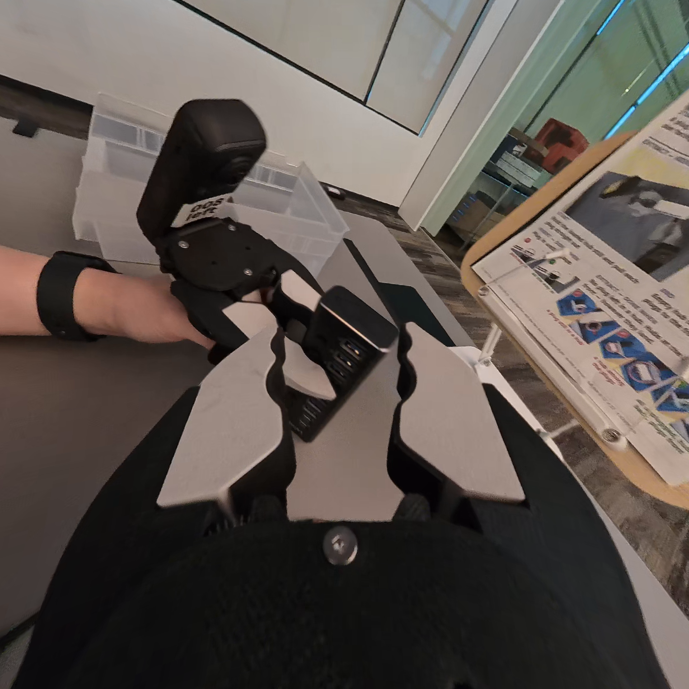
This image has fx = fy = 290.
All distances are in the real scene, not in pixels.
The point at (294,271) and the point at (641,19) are 5.13 m apart.
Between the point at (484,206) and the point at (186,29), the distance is 2.98 m.
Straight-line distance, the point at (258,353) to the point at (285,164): 0.50 m.
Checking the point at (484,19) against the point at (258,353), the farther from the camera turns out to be the point at (484,19).
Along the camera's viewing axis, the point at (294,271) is 0.23 m out.
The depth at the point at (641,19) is 2.89 m.
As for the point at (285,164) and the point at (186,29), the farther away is the point at (186,29).
